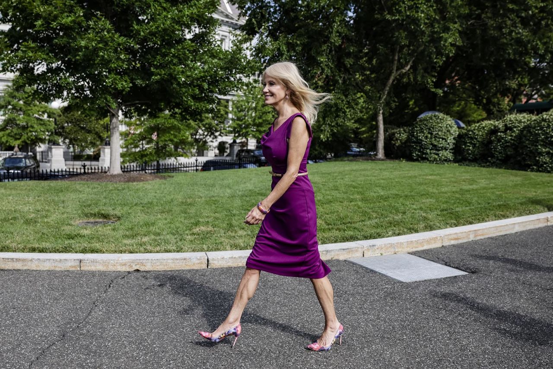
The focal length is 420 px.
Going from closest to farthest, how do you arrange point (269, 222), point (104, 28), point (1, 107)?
point (269, 222)
point (104, 28)
point (1, 107)

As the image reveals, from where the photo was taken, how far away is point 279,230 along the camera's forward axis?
299 cm

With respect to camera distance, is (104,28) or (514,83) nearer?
(104,28)

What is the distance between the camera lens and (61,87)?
43.8 feet

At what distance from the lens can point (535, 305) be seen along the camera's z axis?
12.9 feet

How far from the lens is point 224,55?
1440 centimetres

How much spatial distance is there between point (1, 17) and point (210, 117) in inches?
968

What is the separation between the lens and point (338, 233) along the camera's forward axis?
6402 mm

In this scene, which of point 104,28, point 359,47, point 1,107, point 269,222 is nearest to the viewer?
point 269,222

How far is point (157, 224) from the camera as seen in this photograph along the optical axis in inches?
270

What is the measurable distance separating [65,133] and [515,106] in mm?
39637

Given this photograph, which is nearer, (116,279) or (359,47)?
(116,279)

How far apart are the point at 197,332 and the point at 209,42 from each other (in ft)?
43.0

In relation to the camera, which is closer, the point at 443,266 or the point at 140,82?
the point at 443,266

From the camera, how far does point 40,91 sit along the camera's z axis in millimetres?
13578

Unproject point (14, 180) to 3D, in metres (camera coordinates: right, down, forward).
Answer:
(-10.19, -0.16, 16.30)

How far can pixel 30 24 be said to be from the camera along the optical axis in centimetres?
1238

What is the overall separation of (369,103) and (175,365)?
810 inches

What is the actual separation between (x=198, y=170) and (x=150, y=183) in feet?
32.9

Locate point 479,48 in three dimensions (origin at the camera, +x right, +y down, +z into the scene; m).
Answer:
(11.15, -7.48, 23.02)

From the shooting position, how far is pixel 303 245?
2.98 metres

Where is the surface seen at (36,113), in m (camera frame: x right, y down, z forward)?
(-20.04, -5.93, 35.03)

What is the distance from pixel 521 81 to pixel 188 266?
91.4ft
